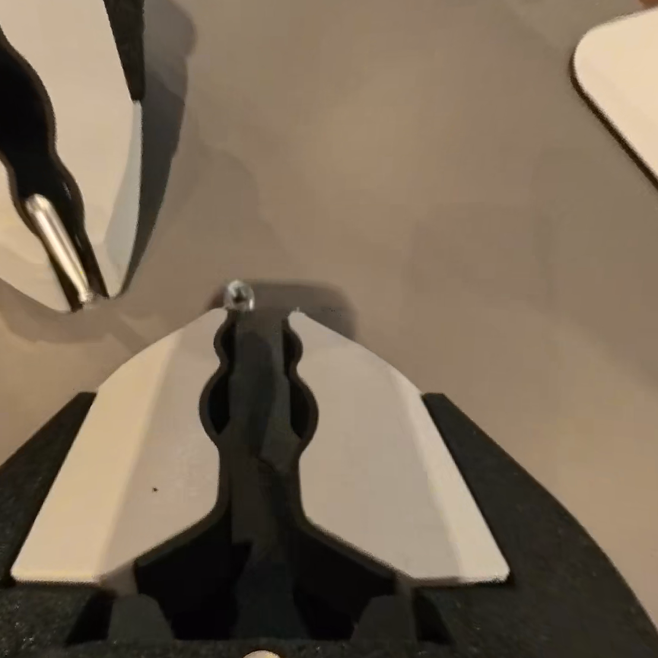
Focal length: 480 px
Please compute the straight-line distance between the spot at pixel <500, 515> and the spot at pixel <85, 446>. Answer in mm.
67 mm

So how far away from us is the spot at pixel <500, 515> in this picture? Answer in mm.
73 mm

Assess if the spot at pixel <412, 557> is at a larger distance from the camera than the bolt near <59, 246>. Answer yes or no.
No

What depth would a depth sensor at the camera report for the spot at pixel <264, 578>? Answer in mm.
128 mm

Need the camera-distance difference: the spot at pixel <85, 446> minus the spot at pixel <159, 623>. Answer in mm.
23 mm

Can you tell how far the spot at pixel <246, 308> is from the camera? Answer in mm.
156 mm

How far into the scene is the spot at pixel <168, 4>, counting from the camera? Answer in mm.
201 mm

